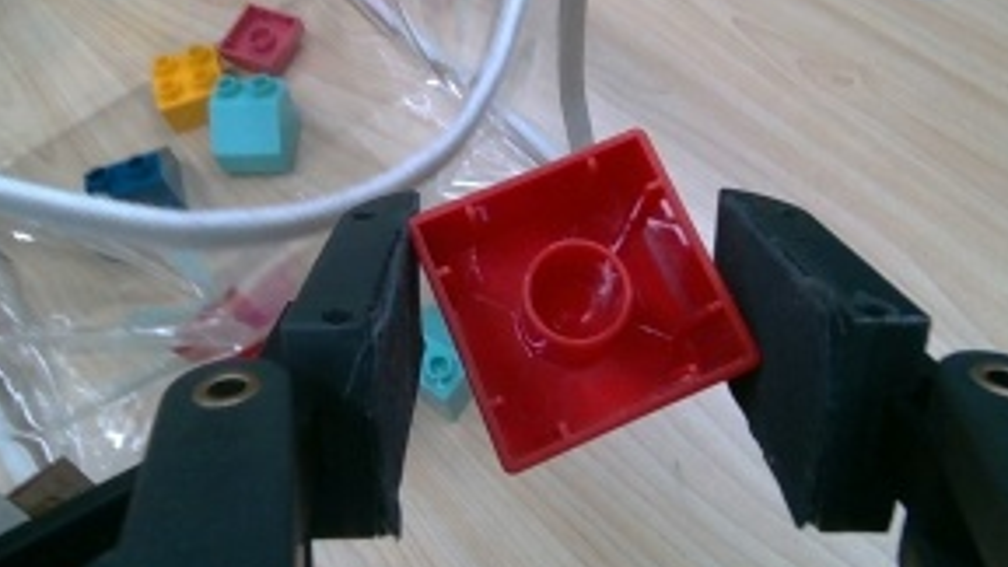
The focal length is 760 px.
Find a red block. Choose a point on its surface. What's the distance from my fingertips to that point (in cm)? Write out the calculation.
Where the fingertips would meet: at (563, 254), depth ≈ 11.2 cm
Red block: at (582, 299), depth ≈ 9.7 cm
Ahead = object depth - fingertip depth = 9.7 - 11.2 = -1.5 cm
Right of the fingertips ≈ 0.1 cm
Down from the fingertips ≈ 0.5 cm
Total distance = sqrt(ahead^2 + right^2 + down^2) = sqrt((-1.5)^2 + 0.1^2 + 0.5^2) = 1.6 cm
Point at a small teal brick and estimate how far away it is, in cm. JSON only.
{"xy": [446, 390], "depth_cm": 27.5}
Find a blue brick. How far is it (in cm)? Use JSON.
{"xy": [141, 180], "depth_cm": 31.7}
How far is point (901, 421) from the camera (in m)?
0.07
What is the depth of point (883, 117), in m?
0.35
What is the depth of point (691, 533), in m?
0.26
